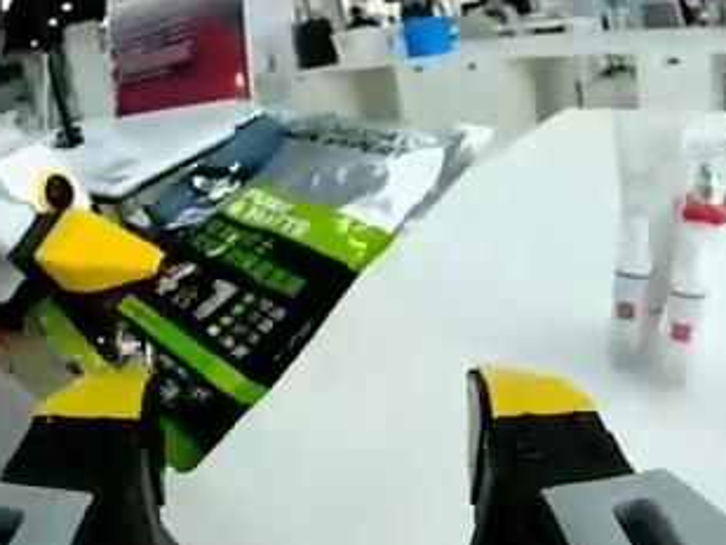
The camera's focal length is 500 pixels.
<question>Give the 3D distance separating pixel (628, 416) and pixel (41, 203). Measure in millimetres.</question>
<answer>405</answer>
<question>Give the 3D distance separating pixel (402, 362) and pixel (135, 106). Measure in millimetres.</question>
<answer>611</answer>
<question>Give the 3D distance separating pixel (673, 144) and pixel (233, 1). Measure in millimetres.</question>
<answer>544</answer>
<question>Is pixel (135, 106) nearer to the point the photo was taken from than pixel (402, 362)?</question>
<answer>no</answer>
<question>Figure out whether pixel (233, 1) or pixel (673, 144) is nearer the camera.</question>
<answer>pixel (673, 144)</answer>
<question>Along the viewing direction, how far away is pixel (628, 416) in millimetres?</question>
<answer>316</answer>
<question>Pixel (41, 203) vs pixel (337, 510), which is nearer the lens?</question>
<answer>pixel (41, 203)</answer>
